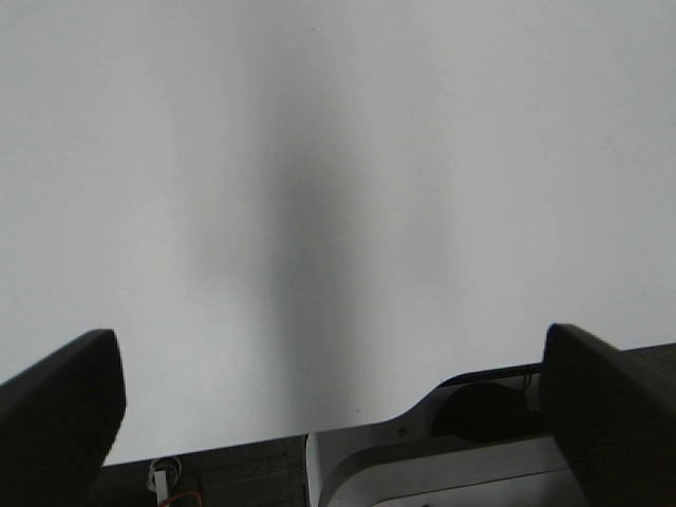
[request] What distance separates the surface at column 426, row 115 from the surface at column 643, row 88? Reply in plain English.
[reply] Roughly 15.6 cm.
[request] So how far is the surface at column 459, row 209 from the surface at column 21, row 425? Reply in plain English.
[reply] About 29.9 cm, straight-line.
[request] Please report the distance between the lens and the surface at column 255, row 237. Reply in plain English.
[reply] 33.0 cm from the camera.
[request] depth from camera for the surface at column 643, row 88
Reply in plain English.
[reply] 36.3 cm or so.
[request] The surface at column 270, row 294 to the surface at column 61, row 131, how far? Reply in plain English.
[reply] About 15.8 cm, straight-line.
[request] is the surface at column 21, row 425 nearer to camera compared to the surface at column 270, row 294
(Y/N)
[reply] Y
